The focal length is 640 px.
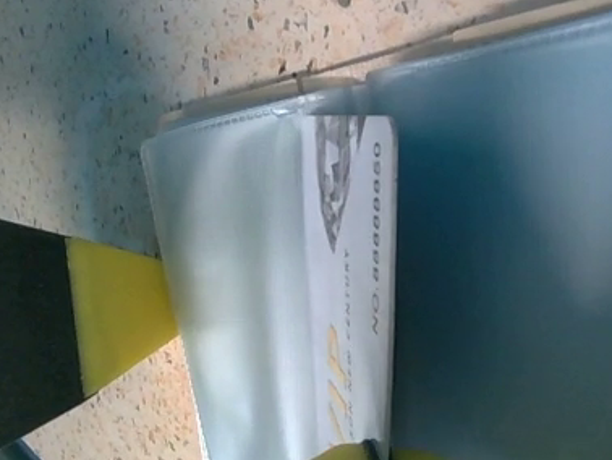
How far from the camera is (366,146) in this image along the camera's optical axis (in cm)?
9.7

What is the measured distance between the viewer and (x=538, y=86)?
8.9 cm

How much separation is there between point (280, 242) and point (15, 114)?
0.19 meters

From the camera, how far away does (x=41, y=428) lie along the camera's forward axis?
0.30 m

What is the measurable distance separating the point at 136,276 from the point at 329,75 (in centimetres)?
6.8

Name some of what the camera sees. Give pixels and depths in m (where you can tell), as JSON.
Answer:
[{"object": "clear sleeves", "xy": [246, 292]}, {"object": "pale printed credit card", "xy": [352, 259], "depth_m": 0.104}]

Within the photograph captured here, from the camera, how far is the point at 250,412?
15.0 centimetres

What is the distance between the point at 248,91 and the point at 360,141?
0.06 m

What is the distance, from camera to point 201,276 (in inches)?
6.20

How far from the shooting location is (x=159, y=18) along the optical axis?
0.18 meters

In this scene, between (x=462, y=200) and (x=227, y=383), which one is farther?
(x=227, y=383)

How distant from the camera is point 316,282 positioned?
119 millimetres

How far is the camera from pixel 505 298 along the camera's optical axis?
3.87 inches

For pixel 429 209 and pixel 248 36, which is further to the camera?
pixel 248 36

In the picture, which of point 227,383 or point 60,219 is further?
point 60,219

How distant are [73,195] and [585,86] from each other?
196 mm

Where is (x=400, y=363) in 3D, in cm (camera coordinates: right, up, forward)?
(1.8, -2.6, 11.9)

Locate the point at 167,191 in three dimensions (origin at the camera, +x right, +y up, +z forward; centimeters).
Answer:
(-3.5, 1.0, 16.7)
